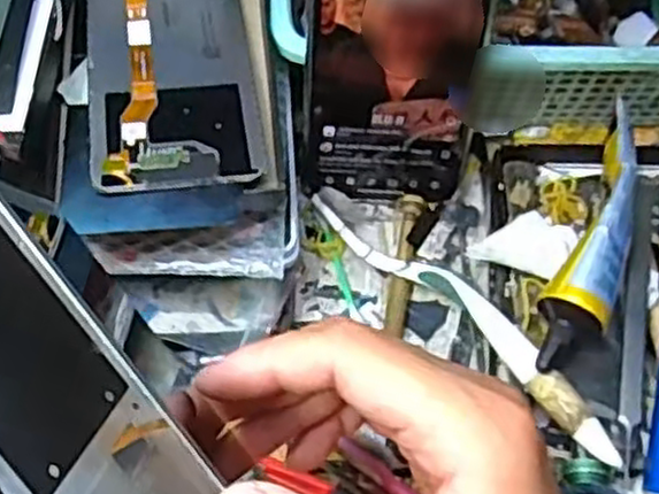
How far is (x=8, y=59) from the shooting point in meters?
0.355

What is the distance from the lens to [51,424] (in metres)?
0.222

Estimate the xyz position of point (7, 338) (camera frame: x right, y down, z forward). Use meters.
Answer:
(-0.088, 0.025, 0.224)

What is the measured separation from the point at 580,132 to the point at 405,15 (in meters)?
0.135

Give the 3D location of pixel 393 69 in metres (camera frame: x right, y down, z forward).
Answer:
(0.028, -0.078, 0.374)

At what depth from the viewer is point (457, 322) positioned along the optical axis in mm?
389

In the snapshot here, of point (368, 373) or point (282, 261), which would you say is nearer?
point (368, 373)

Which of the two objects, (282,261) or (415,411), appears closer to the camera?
(415,411)

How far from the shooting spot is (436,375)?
0.226m

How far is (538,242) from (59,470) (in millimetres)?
245

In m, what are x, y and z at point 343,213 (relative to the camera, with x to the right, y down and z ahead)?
(0.006, -0.016, 0.404)

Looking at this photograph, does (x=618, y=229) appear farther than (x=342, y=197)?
No

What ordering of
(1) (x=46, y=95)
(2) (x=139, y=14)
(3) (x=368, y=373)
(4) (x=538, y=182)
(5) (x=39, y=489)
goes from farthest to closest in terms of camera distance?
(4) (x=538, y=182) > (2) (x=139, y=14) > (1) (x=46, y=95) > (3) (x=368, y=373) > (5) (x=39, y=489)

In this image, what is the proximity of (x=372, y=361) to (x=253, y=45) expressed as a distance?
0.664 ft

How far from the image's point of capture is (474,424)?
0.724 feet

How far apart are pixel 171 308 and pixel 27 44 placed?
0.136m

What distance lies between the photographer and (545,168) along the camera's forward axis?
0.435 metres

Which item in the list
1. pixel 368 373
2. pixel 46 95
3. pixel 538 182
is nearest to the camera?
pixel 368 373

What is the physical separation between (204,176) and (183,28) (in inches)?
3.38

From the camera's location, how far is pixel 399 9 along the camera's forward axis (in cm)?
35.3

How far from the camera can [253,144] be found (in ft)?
1.145

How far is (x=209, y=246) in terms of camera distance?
0.359 m

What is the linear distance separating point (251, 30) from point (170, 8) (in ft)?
0.131
